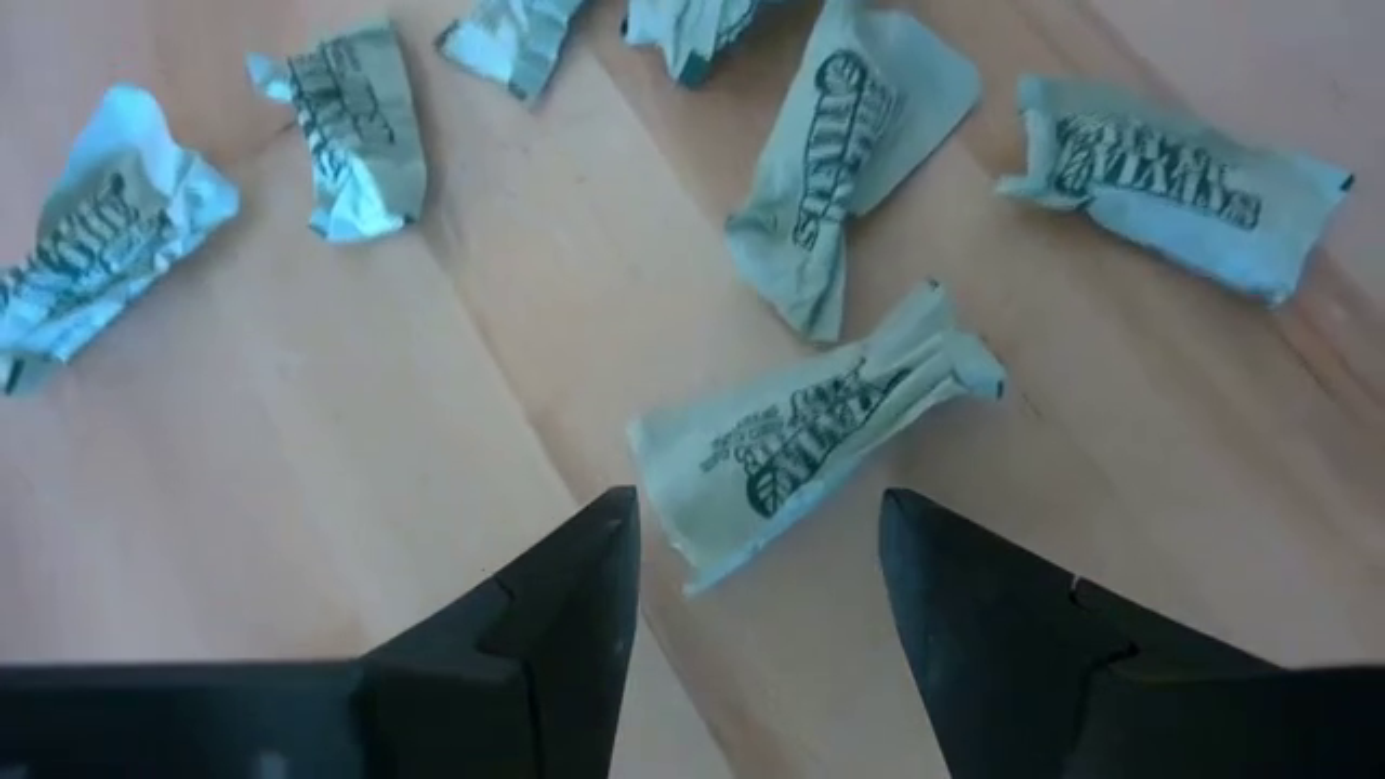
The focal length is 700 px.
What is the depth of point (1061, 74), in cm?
12.4
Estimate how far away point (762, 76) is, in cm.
13.0
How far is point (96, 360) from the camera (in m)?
0.135
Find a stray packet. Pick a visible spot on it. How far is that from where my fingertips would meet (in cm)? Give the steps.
Where the fingertips would meet: pixel (763, 520), depth ≈ 11.0 cm
Stray packet: pixel (1219, 202), depth ≈ 9.9 cm
Ahead = object depth - fingertip depth = 9.9 - 11.0 = -1.1 cm
Right of the fingertips ≈ 6.4 cm
Down from the fingertips ≈ -4.7 cm
Total distance = √(ahead² + right² + down²) = √((-1.1)² + 6.4² + (-4.7)²) = 8.0 cm
